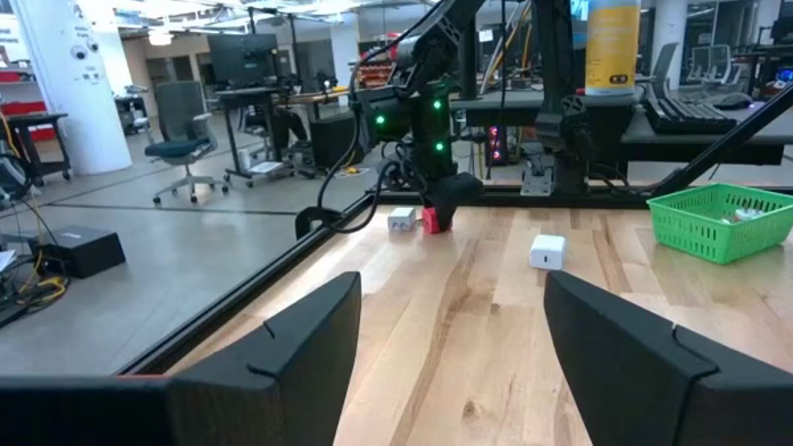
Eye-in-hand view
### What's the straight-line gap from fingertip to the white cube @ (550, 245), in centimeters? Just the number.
44.0

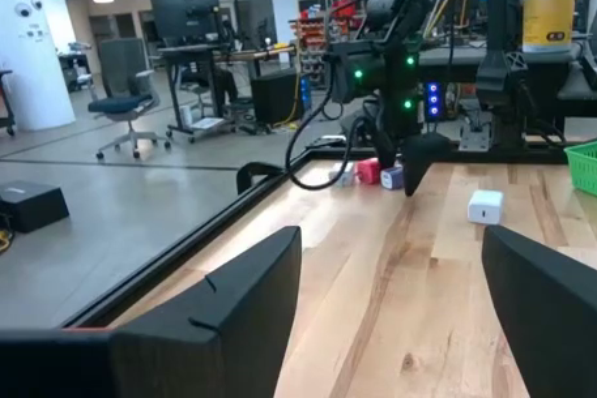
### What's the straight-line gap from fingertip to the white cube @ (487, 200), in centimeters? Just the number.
44.0

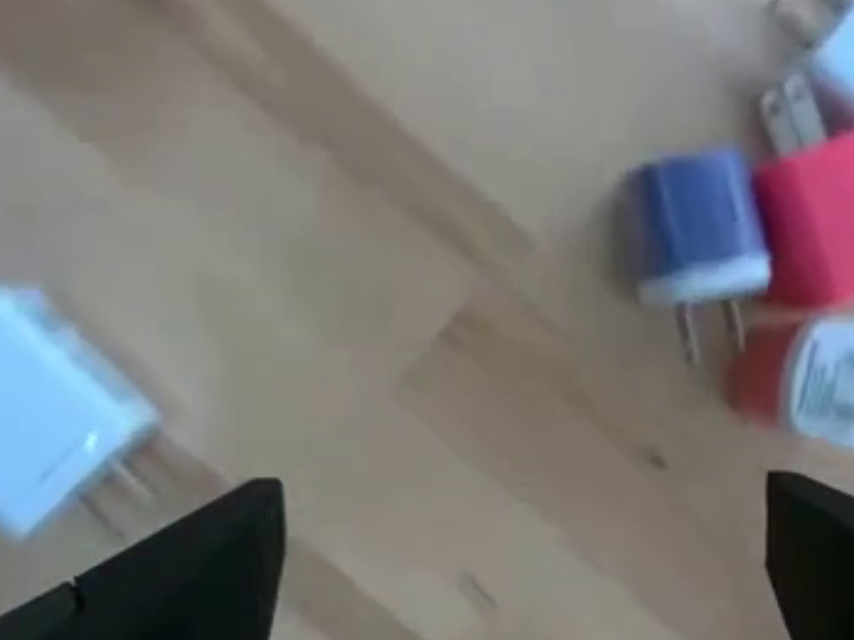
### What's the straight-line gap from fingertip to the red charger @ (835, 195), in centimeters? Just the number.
13.1

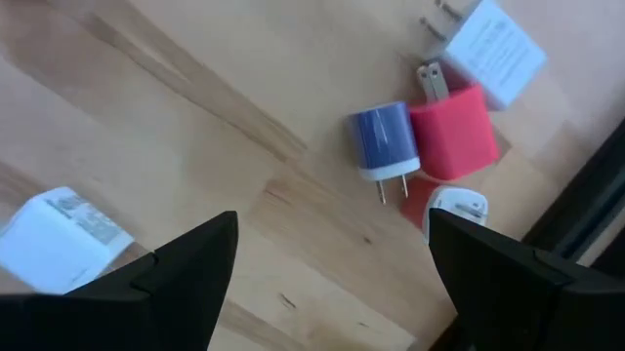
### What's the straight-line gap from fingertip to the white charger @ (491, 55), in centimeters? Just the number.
12.0

